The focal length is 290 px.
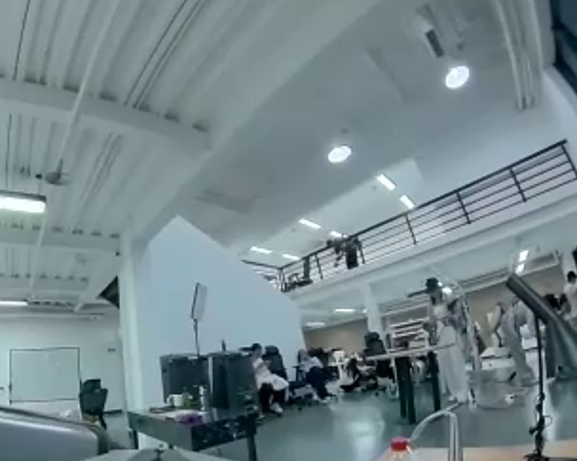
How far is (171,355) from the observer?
279.3cm

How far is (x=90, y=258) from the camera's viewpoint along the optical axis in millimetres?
3401

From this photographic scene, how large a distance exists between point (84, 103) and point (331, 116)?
4158mm

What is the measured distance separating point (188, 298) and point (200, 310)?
68.0 centimetres

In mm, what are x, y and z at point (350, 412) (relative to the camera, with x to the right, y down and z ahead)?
(995, 2322, 3549)

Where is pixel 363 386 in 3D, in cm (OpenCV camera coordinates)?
(148.7, 259.6, 484.7)

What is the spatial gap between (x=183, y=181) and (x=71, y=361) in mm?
3908

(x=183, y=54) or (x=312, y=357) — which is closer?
(x=183, y=54)

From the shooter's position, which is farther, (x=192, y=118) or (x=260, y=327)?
(x=260, y=327)

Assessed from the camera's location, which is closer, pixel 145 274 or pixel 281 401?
pixel 145 274

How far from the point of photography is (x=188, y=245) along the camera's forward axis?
3.95 meters

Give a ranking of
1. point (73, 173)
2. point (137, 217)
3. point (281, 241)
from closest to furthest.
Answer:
point (73, 173) < point (137, 217) < point (281, 241)

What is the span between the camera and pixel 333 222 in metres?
6.74

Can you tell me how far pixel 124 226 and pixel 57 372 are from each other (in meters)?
3.00

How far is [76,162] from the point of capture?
195.9cm

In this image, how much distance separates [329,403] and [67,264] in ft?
15.24

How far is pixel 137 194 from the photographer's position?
260.0 centimetres

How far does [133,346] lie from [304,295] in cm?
387.3

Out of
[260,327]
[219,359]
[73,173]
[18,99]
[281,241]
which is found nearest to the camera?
[18,99]

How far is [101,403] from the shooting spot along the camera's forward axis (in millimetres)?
2712

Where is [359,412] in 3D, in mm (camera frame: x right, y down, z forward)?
(1106, 2274, 3496)

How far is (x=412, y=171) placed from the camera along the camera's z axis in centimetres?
675.6

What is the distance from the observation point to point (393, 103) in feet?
17.25
